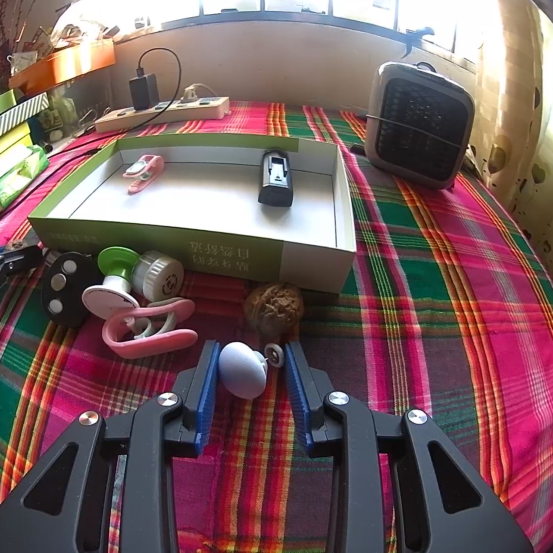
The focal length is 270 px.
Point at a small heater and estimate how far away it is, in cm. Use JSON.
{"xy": [420, 126], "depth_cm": 19.0}
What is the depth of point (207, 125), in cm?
34.4
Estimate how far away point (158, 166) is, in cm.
23.6
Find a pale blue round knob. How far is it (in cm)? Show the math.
Location: (243, 375)
Edge pixels: (219, 356), (265, 386)
Apparent size = sqrt((265 - 219)^2 + (386 - 356)^2) = 55 px
Physical size ≈ 2.2 cm
Depth = focal length * physical size / apparent size = 270 * 2.2 / 55 = 10.8 cm
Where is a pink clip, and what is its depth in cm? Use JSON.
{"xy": [142, 172], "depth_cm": 21.5}
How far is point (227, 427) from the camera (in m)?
0.105
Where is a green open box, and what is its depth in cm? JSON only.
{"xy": [312, 256], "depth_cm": 13.3}
